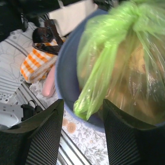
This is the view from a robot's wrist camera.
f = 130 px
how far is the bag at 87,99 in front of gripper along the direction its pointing 0.010 metres
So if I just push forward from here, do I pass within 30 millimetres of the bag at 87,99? Yes
